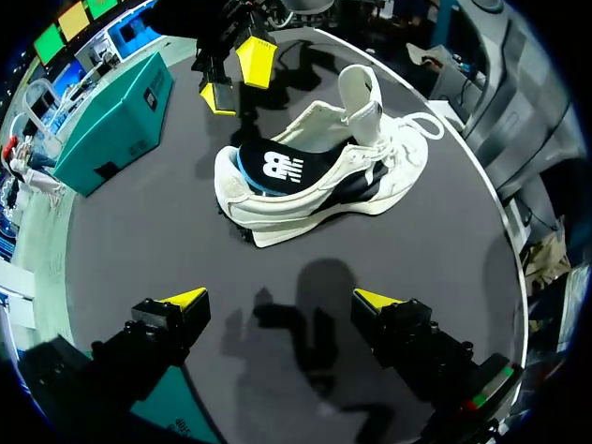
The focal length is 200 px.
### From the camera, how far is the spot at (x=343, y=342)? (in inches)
The camera is 8 inches from the spot at (x=343, y=342).

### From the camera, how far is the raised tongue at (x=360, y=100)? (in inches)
The camera is 6 inches from the raised tongue at (x=360, y=100).

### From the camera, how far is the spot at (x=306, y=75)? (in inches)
The camera is 15 inches from the spot at (x=306, y=75).

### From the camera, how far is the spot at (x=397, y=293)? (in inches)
The camera is 8 inches from the spot at (x=397, y=293).

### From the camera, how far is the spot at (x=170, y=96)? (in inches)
The camera is 16 inches from the spot at (x=170, y=96).

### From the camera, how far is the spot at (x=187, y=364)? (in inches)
The camera is 7 inches from the spot at (x=187, y=364).

